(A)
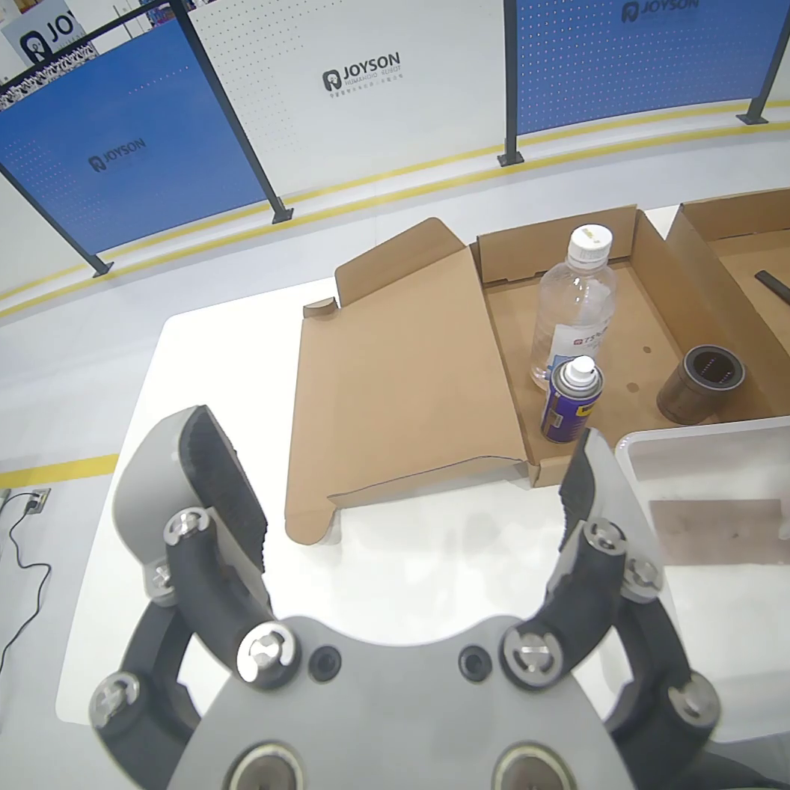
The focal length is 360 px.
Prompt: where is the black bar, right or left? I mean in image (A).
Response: right

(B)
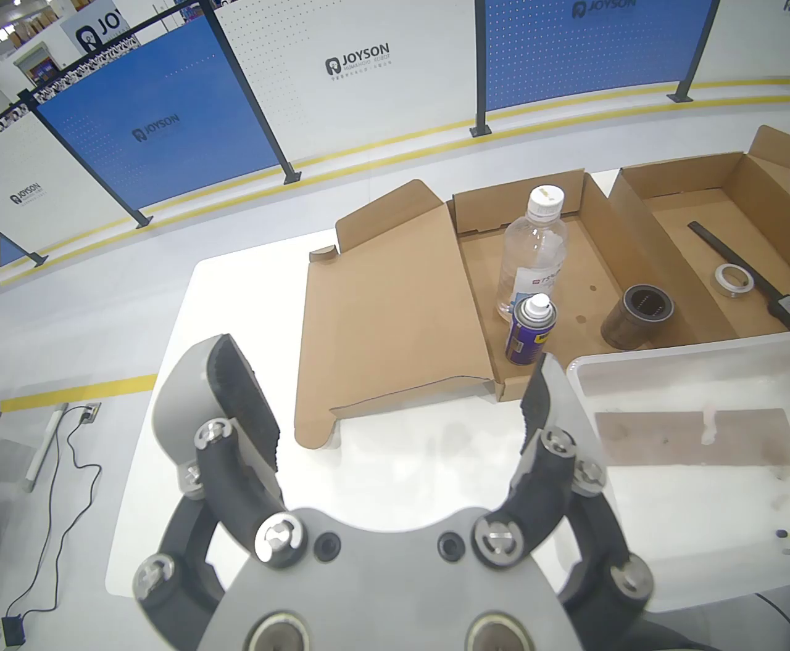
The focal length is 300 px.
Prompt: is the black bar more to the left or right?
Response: right

